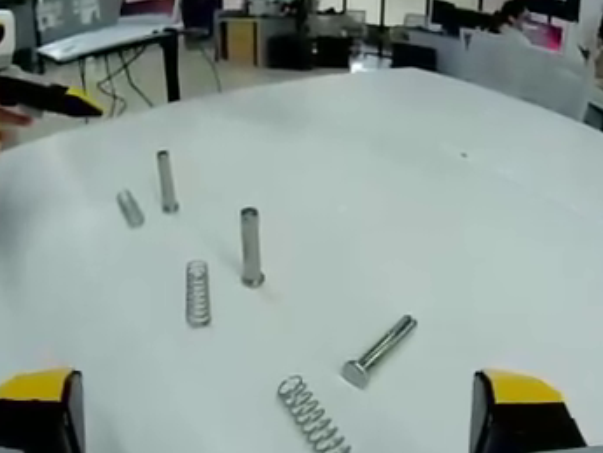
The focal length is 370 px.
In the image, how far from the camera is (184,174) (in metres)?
0.41

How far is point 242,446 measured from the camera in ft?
0.52

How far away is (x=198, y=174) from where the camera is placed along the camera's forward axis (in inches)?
16.17

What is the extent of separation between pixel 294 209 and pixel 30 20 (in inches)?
237.34

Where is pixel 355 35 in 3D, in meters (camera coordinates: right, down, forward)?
(0.915, -2.996, 5.283)

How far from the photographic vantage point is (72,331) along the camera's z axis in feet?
0.68

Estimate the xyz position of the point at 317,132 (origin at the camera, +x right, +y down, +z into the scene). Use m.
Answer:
(0.025, -0.141, 0.541)

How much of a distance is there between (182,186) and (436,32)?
16.505 ft

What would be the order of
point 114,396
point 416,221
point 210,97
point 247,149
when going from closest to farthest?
point 114,396 < point 416,221 < point 247,149 < point 210,97

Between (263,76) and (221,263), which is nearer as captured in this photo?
(221,263)

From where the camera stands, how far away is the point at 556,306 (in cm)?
23.9

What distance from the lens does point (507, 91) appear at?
982 millimetres

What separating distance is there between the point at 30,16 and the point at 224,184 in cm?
596.3

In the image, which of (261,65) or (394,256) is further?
(261,65)

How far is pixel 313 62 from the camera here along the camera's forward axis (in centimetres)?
511.7

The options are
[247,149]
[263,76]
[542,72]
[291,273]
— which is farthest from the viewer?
[263,76]

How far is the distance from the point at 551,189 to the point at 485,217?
17.0cm

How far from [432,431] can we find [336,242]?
0.574 ft

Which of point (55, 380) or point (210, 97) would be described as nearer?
point (55, 380)

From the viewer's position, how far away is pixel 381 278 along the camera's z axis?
27.0cm

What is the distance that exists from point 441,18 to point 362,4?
5.043 feet

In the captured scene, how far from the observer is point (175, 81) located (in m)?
0.89

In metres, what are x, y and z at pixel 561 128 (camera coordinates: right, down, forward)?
(0.629, -0.224, 0.703)
